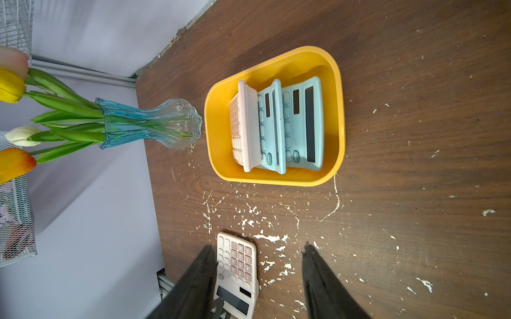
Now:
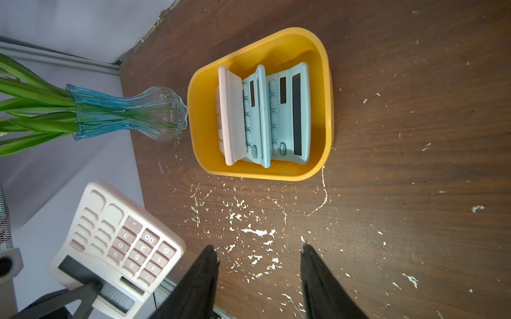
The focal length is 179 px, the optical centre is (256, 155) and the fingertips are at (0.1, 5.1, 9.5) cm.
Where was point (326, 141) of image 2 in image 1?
[339, 149]
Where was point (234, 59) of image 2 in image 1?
[250, 73]
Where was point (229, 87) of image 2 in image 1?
[247, 99]
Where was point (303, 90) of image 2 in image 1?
[316, 102]
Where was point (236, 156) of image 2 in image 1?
[252, 163]
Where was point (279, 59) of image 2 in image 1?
[292, 73]
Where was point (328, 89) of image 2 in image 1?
[341, 100]
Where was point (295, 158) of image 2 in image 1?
[308, 165]
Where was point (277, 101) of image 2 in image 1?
[291, 112]
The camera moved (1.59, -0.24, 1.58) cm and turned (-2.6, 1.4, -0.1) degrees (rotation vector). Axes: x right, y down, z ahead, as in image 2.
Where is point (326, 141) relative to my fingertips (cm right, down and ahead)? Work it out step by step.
Same point in image 1: (339, 149)
Lens distortion: small
Corrected for the turn = (339, 149) rotated by (2.6, -1.4, 0.1) degrees = (334, 141)
Parallax in x = 334 - 326 = 8 px, too small to triangulate
Depth ≈ 18.7 cm
Right of the camera = (x - centre x) · depth / focal length = (326 - 256) · 18.7 / 179 = 7.3 cm
Down from the camera = (y - centre y) · depth / focal length = (141 - 155) · 18.7 / 179 = -1.5 cm
From the fingertips = (right, down, depth) - fingertips = (7.3, -1.5, 18.7) - (0.1, 5.1, 9.5) = (7.2, -6.6, 9.2) cm
If I closed now, would that point be between the fingertips? no
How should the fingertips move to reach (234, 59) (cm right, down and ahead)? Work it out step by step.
Same point in image 1: (250, 73)
Lens distortion: small
Corrected for the turn = (250, 73) rotated by (2.6, -1.4, 0.1) degrees = (246, 63)
Parallax in x = 246 - 234 = 12 px
Pixels from centre = 246 - 256 = -10 px
Depth = (focal length · move right - pixels from centre · move ahead) / parallax = (179 · 1.59 - (-10) · 1.58) / 12 = (284.61 - (-15.8)) / 12 = 300.41 / 12 = 25.0 cm
Right of the camera ≈ -3.1 cm
Down from the camera ≈ -12.5 cm
From the fingertips = (right, down, depth) - fingertips = (-3.1, -12.5, 25.0) - (0.1, 5.1, 9.5) = (-3.2, -17.6, 15.5) cm
If I closed now, would that point be between the fingertips? no
